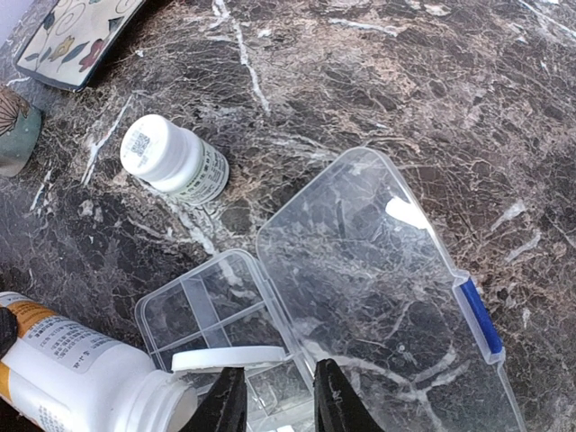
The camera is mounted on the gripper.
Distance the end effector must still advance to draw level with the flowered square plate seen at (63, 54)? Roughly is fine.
Close to 200 mm.
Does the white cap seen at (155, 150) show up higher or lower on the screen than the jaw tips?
In the photo, the white cap seen at (155, 150) appears higher than the jaw tips.
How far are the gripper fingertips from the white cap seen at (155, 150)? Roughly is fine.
90 mm away.
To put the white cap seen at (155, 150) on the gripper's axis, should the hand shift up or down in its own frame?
In the gripper frame, pointing straight at the white cap seen at (155, 150) requires the gripper to move up.
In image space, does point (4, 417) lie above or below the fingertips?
In the camera image, point (4, 417) is below the fingertips.
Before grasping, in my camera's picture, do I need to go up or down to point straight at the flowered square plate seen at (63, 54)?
Head up to aim at the flowered square plate seen at (63, 54).
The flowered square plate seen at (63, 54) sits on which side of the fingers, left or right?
From what I can see, left.
